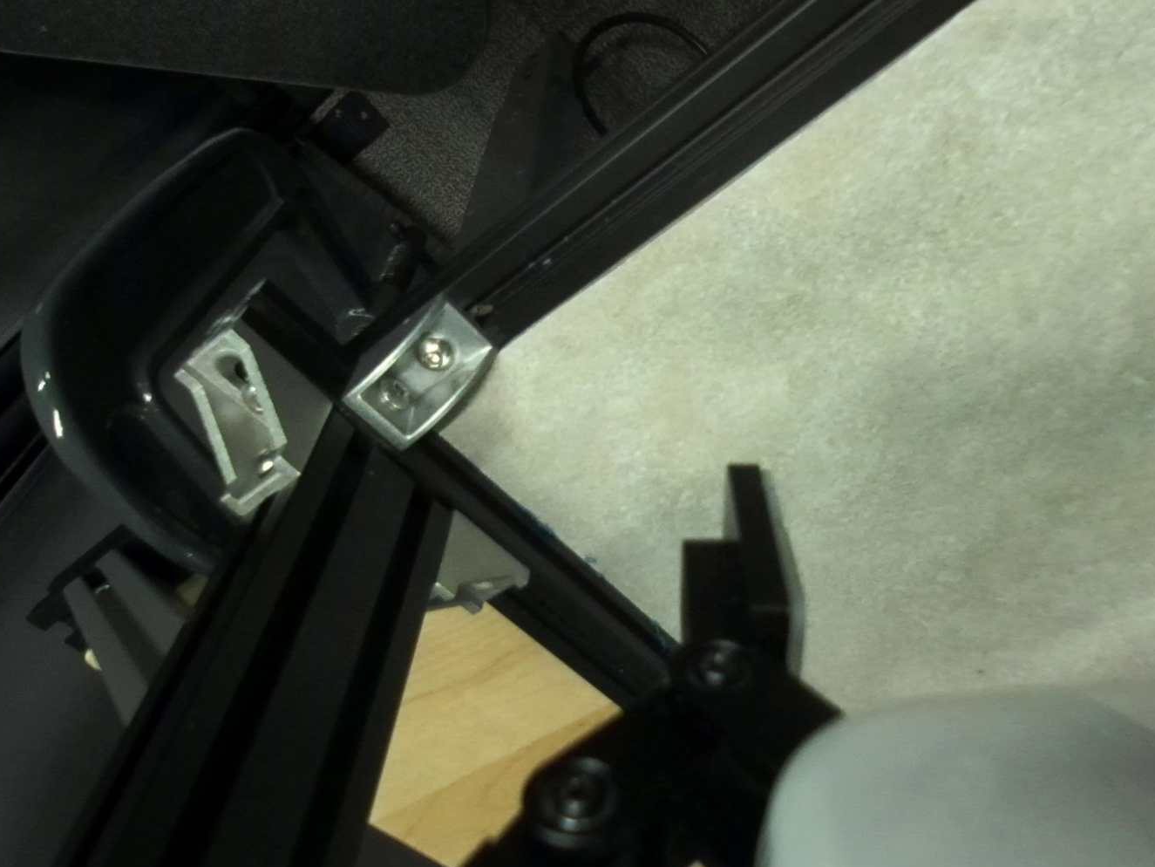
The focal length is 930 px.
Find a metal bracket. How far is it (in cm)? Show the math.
Location: (419, 377)
Opposite edges: (370, 428), (468, 319)
Size in pixels = √((468 − 370)² + (428 − 319)²) = 147 px
Actual size ≈ 3.5 cm
Depth = focal length × actual size ÷ size in pixels = 930 × 3.5 ÷ 147 = 22.1 cm
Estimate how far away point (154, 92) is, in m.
0.859
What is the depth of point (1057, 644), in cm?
30.0
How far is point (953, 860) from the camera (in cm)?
6.8
